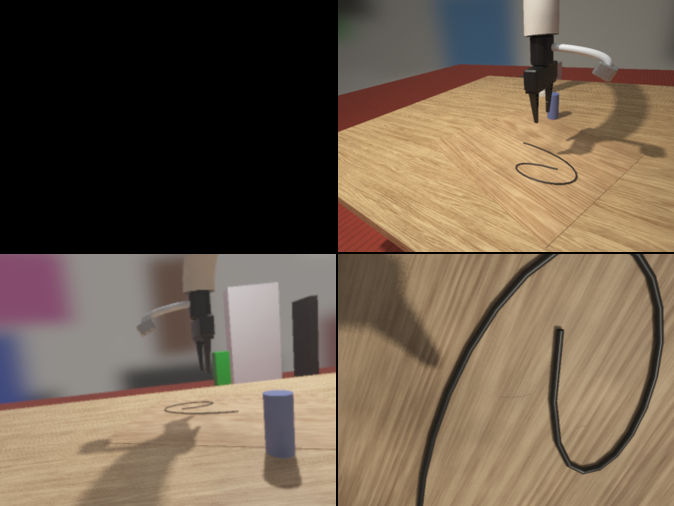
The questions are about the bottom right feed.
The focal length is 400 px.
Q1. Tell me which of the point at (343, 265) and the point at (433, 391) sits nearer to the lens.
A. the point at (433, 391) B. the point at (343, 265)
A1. B

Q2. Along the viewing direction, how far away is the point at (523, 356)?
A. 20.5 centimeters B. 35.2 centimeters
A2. A

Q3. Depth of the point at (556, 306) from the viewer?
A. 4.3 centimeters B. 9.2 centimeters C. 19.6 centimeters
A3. C

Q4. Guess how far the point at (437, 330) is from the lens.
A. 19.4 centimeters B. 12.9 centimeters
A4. A

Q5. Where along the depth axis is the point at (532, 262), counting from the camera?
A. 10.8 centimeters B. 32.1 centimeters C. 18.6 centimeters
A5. C

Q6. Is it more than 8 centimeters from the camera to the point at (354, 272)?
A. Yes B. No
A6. A

